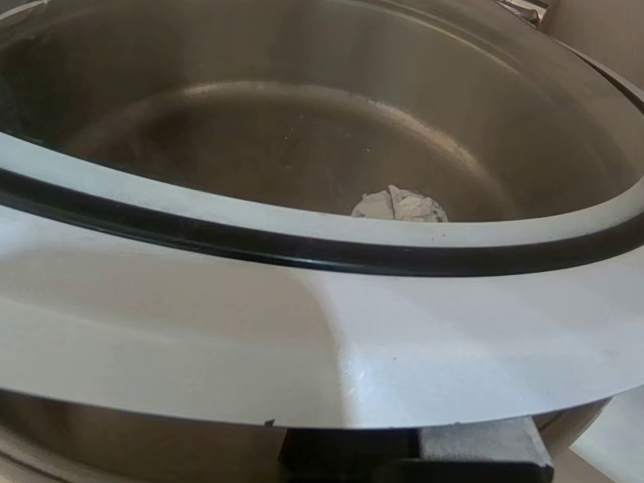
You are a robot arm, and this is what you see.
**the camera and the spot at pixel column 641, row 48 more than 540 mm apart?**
No

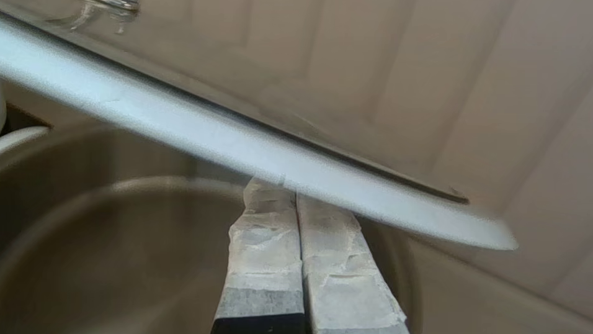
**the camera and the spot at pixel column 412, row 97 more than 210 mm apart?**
Yes

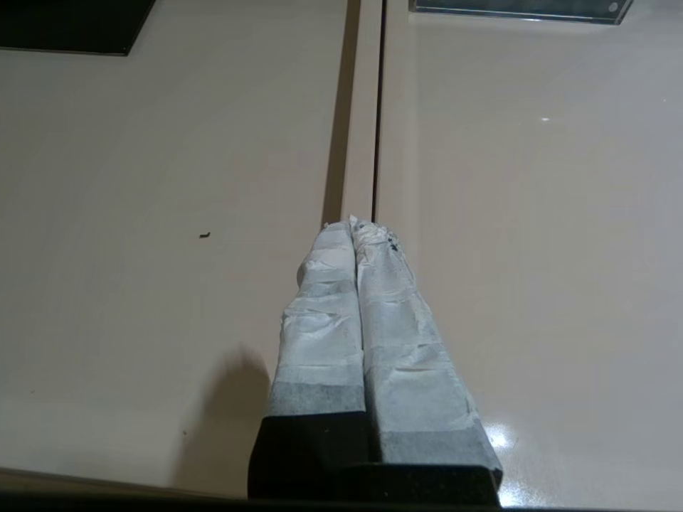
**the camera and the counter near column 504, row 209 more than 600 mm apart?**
No

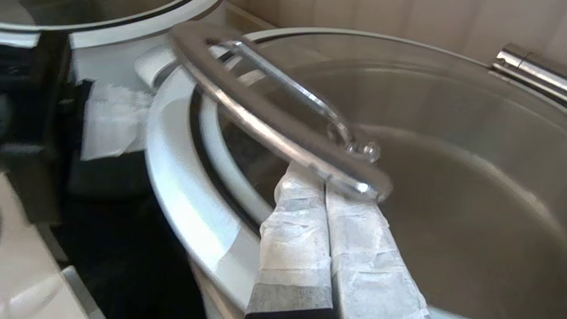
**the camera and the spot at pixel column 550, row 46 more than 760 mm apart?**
No

